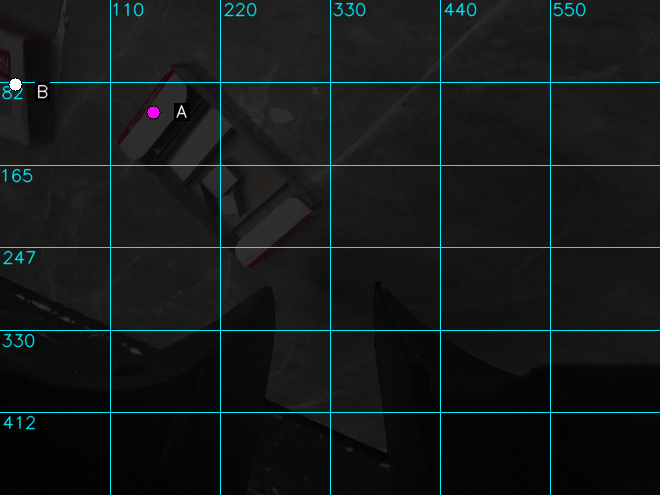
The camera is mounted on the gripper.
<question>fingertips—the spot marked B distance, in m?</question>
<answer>0.133 m.</answer>
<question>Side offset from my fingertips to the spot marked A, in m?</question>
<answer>Left by 0.060 m.</answer>
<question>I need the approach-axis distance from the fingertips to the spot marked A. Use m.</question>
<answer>0.044 m.</answer>
